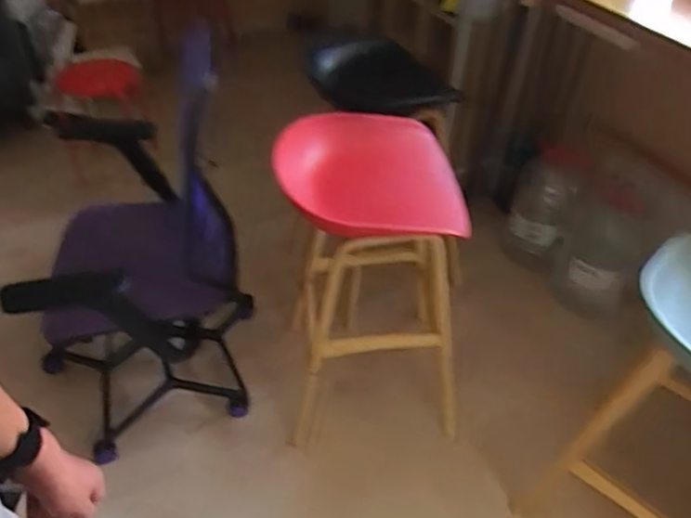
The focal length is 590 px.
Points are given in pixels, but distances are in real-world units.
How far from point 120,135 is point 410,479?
1.39 m

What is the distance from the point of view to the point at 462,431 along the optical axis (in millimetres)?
1818

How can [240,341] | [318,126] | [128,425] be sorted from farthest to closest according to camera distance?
1. [240,341]
2. [128,425]
3. [318,126]

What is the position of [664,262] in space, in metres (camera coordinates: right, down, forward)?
(0.584, 0.006, 1.083)

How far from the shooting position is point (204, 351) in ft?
6.23

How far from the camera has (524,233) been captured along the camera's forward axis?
2238 mm

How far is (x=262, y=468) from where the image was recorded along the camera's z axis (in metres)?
1.76

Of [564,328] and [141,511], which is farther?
[564,328]

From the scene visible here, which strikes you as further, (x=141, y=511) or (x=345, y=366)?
(x=345, y=366)

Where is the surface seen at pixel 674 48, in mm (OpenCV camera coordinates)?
(786, -502, 1412)

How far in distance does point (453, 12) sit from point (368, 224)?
4.432ft

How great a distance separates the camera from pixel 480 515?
1633 millimetres

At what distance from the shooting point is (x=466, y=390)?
6.146 ft

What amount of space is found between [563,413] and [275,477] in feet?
2.80

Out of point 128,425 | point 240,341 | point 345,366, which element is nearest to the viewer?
point 128,425

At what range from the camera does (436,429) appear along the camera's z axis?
1765 millimetres

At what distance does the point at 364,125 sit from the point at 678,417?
3.605 feet

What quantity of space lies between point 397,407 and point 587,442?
1.994 ft

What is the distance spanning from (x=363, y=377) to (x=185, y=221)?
75.1cm

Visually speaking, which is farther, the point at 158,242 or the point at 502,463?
the point at 158,242

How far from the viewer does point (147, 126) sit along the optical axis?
1877mm

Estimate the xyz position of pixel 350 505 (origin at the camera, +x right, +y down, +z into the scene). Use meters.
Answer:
(0.015, 0.705, 1.692)

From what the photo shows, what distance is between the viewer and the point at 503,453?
1.72 m
